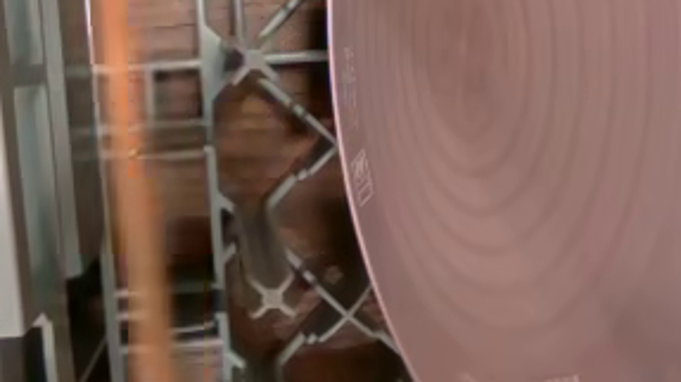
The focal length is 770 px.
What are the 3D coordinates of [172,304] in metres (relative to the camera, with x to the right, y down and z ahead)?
(-0.056, 0.038, 0.255)

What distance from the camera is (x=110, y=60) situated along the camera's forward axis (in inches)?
9.42

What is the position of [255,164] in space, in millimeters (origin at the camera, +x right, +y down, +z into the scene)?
(-29, -9, 253)

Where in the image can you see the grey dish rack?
[8, 79]

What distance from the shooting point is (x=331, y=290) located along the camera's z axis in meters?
0.26

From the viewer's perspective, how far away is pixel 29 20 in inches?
8.11

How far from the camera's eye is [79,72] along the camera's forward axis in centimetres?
23.1

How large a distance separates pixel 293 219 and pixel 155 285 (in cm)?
5.1

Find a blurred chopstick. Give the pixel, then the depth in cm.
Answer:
(126,126), 24.4 cm

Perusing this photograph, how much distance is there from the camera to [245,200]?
0.25 meters

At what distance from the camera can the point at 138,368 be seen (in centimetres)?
25.5

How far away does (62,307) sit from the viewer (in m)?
0.22

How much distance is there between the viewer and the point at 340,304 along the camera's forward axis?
0.860ft
